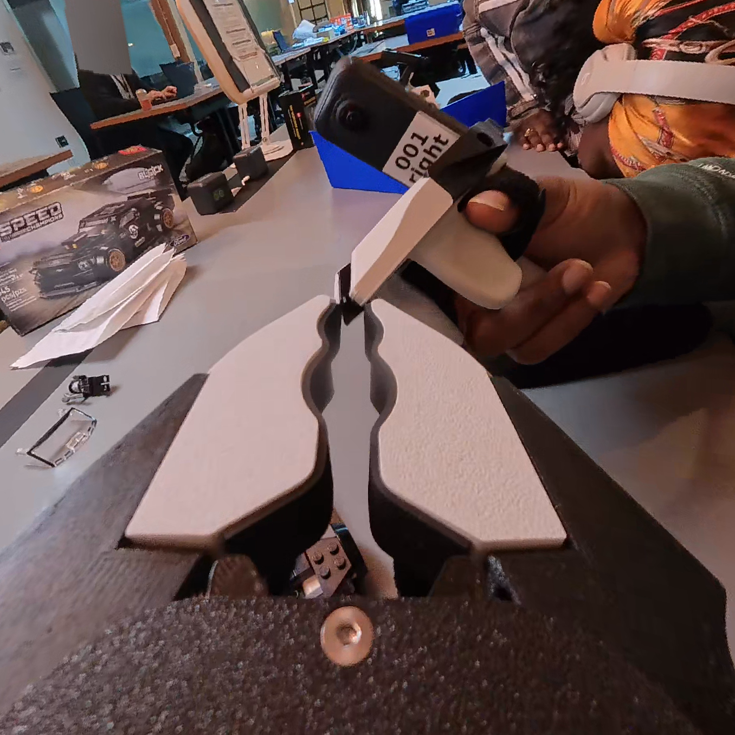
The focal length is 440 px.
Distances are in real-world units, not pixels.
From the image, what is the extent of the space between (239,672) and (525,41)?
83.9 cm

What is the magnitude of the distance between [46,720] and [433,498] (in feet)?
0.168

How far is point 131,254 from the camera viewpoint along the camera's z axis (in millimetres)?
591

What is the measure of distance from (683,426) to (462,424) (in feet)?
0.772

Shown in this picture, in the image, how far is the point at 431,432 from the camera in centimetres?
8.2

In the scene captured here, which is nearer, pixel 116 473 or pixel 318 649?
pixel 318 649

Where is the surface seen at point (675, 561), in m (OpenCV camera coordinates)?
(0.043, 0.027, 0.065)

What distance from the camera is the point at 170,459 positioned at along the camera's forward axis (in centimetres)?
7.5

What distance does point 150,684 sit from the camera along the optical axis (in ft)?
0.154

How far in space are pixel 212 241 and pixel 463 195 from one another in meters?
0.582

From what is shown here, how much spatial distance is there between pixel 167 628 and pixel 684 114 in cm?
60.1

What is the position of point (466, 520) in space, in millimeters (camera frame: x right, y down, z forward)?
(15, 23, 68)

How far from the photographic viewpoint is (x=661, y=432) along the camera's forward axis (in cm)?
25.5

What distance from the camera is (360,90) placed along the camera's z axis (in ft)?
0.730

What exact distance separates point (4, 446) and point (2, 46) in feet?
21.231

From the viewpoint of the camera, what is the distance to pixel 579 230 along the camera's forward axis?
0.728 ft

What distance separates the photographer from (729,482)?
0.228m

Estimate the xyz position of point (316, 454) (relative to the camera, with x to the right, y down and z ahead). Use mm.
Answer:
(-9, 15, 77)

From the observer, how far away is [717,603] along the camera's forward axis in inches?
7.10
